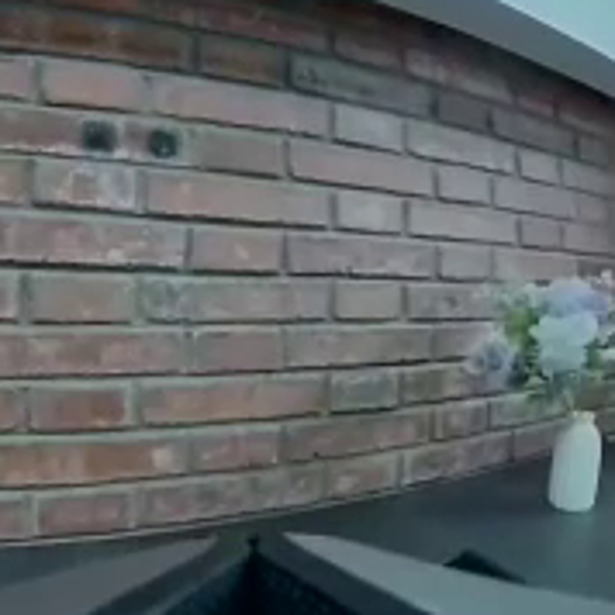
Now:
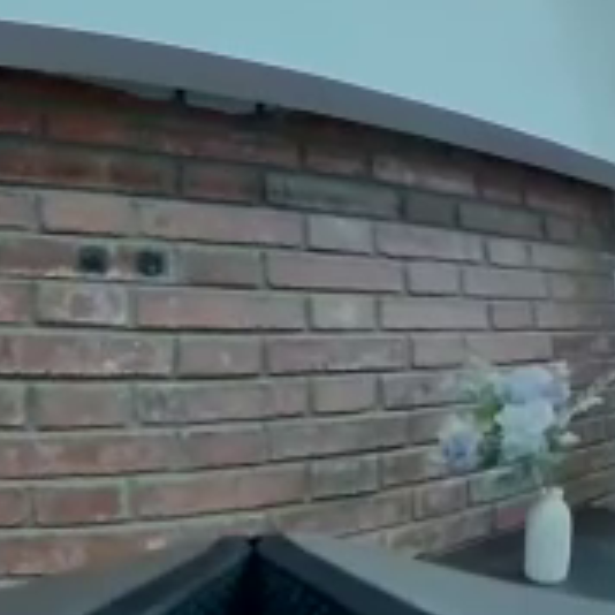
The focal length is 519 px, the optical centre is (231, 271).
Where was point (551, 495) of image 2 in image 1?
[581, 420]
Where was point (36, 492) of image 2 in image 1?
[30, 393]
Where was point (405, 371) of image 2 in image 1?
[432, 281]
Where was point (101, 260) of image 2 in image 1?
[108, 138]
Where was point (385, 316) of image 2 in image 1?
[413, 220]
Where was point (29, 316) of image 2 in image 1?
[25, 196]
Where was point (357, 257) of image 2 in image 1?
[386, 154]
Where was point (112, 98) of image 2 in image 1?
out of view
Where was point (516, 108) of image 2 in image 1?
[559, 9]
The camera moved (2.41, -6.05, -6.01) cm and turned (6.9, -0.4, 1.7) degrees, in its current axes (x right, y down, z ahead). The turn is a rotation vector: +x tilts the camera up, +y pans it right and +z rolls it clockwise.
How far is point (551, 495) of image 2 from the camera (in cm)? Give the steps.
In image 1: (581, 420)
Lens distortion: too large to triangulate
Estimated depth ≈ 60.4 cm
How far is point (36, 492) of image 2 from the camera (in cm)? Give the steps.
In image 1: (30, 393)
Lens distortion: too large to triangulate
Estimated depth ≈ 54.7 cm
